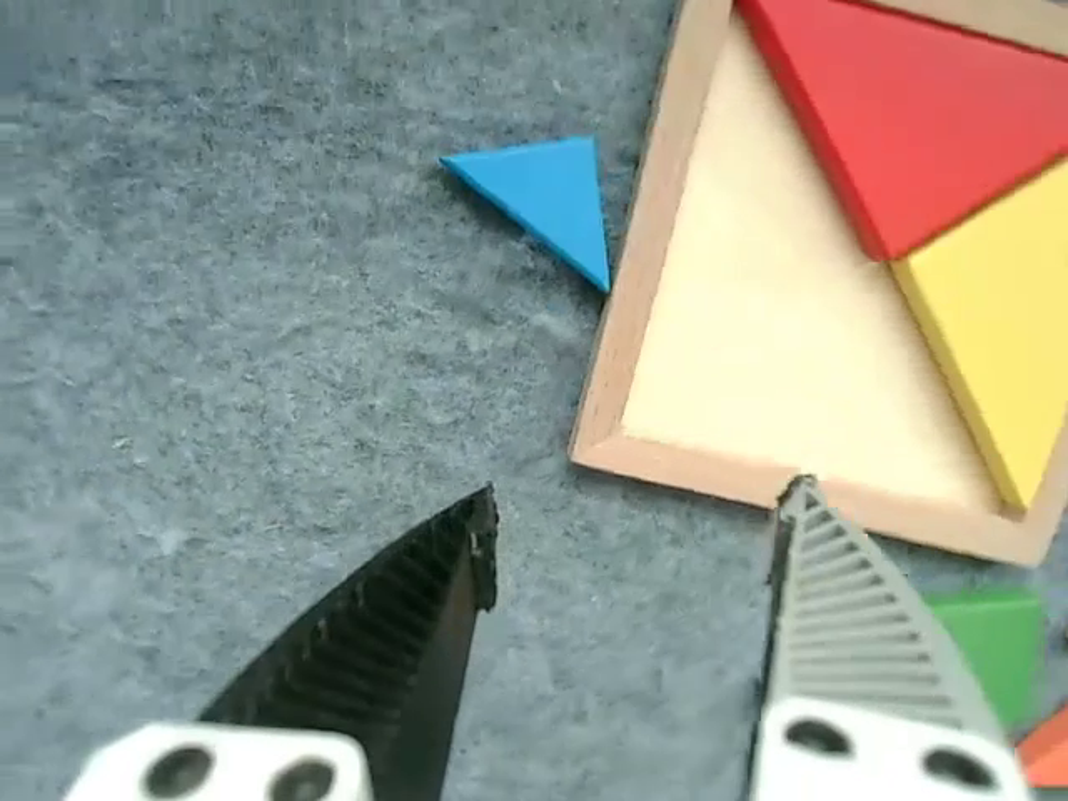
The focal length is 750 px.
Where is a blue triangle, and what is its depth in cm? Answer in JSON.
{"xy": [543, 184], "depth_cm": 16.6}
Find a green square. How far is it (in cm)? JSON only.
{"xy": [995, 626], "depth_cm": 18.7}
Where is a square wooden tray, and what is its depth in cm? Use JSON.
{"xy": [761, 357], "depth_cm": 18.0}
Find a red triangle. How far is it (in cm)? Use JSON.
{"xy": [925, 117], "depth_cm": 16.4}
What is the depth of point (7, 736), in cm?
19.5
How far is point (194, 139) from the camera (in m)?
0.169
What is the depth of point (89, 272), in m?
0.173
